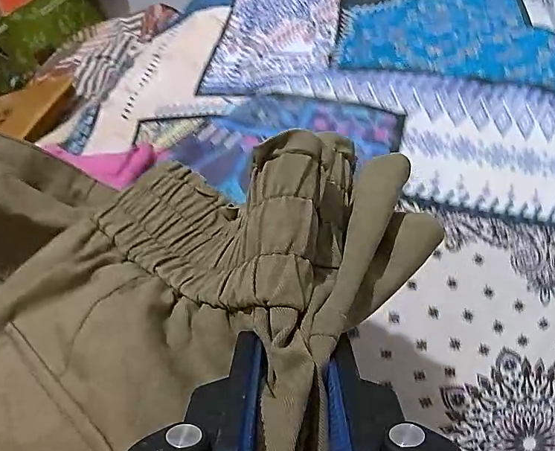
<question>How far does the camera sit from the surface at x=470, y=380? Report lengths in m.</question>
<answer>Approx. 0.218 metres.</answer>
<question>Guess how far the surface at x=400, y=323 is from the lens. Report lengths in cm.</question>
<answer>Approx. 25.0 centimetres.</answer>
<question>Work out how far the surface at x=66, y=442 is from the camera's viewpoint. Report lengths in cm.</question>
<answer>Approx. 13.7 centimetres.</answer>
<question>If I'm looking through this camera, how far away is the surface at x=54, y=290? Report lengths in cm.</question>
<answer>Approx. 18.3 centimetres.</answer>
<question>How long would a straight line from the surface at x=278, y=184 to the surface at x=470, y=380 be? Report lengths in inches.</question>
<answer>Approx. 6.1 inches.</answer>
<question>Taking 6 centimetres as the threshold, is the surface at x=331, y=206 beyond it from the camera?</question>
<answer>Yes.</answer>
